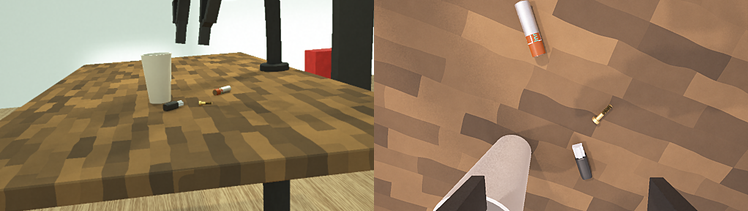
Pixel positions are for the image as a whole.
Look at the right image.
[request] Depth reading at the battery seen at (530, 27)? (Unit: m) Tell me briefly.
[reply] Roughly 0.182 meters.
[request] Compute the norm of the vector from the plug seen at (582, 162) to the cup seen at (502, 174). (Unit: m) Tell me briefly.
[reply] About 0.101 meters.
[request] Could you work out the distance between the battery seen at (530, 27) and the spot at (431, 115)? (Unit: m) Tell me briefly.
[reply] Roughly 0.160 meters.
